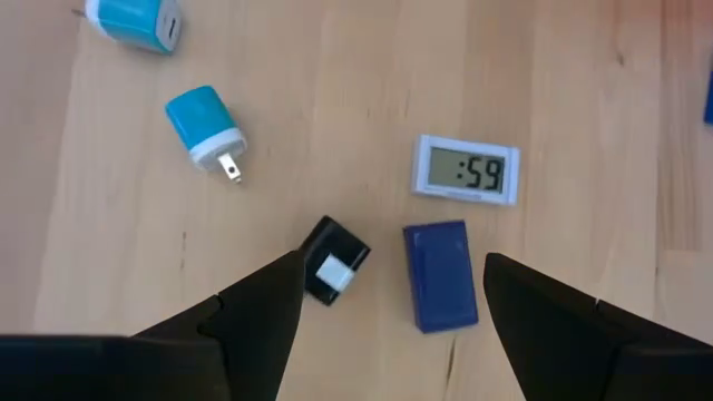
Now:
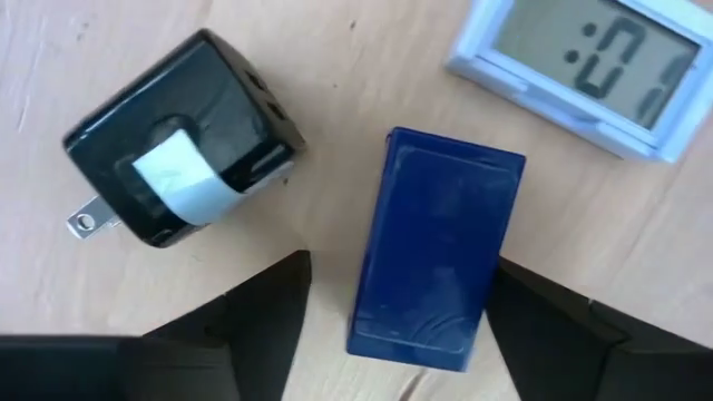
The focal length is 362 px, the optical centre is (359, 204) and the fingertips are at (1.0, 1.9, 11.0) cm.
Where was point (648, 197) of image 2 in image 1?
[518, 221]
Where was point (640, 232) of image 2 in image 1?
[520, 236]
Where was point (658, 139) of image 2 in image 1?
[506, 196]
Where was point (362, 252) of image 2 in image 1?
[409, 286]
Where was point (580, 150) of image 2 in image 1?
[480, 209]
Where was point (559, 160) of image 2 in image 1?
[474, 215]
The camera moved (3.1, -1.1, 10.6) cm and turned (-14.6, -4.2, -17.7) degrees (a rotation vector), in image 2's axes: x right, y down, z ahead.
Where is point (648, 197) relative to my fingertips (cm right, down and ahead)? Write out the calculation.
In image 1: (518, 221)
Lens distortion: small
Corrected for the turn = (518, 221) rotated by (14.6, 4.2, 17.7) degrees = (552, 182)
Disparity in x = 552 - 648 = -96 px
Pixels from centre = 552 - 359 = 193 px
Depth = (focal length * move right - pixels from centre * move ahead) / disparity = (362 * 3.1 - 193 * 10.6) / (-96) = (1122.2 - 2045.8) / (-96) = -923.6 / (-96) = 9.6 cm
Right of the camera ≈ 7.8 cm
Down from the camera ≈ -0.2 cm
Offset = (right, down, depth) - fingertips = (7.8, -0.2, 9.6) - (1.0, 1.9, 11.0) = (6.8, -2.1, -1.4) cm
Is that point where the fingertips would close? no
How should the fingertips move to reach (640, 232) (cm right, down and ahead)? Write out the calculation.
In image 1: (520, 236)
Lens distortion: small
Corrected for the turn = (520, 236) rotated by (14.6, 4.2, 17.7) degrees = (547, 197)
Disparity in x = 547 - 640 = -93 px
Pixels from centre = 547 - 359 = 188 px
Depth = (focal length * move right - pixels from centre * move ahead) / disparity = (362 * 3.1 - 188 * 10.6) / (-93) = (1122.2 - 1992.8) / (-93) = -870.6 / (-93) = 9.4 cm
Right of the camera = (x - centre x) * depth / focal length = (640 - 359) * 9.4 / 362 = 7.3 cm
Down from the camera = (y - centre y) * depth / focal length = (232 - 204) * 9.4 / 362 = 0.7 cm
Offset = (right, down, depth) - fingertips = (7.3, 0.7, 9.4) - (1.0, 1.9, 11.0) = (6.3, -1.2, -1.6) cm
Is that point where the fingertips would close? no
